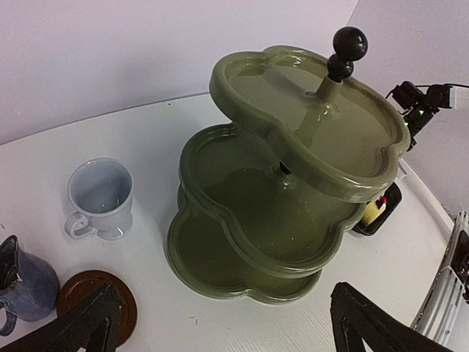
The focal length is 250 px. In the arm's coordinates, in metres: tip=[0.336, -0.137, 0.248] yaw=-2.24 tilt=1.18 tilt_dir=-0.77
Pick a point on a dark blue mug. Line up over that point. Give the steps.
Dark blue mug: pixel (22, 281)
Spot straight below the gripper: (181, 335)
Gap right in the image ≈ -0.193 m
Gap up in the image ≈ 0.013 m
Image right, in the arm's axes = (cos(yaw), sin(yaw)) = (cos(-2.24), sin(-2.24)) = (-0.620, -0.784)
Image up, in the arm's axes = (-sin(yaw), cos(yaw)) = (0.784, -0.620)
Move = gap right × image right + gap up × image up = -0.193 × (-0.620, -0.784) + 0.013 × (0.784, -0.620) = (0.130, 0.143) m
Goal = tip + move = (0.336, -0.137) + (0.130, 0.143) = (0.466, 0.006) m
Length of the move = √(0.130² + 0.143²) = 0.193 m
Lined up before the move (within 0.02 m)? 0.193 ≥ 0.02, so no
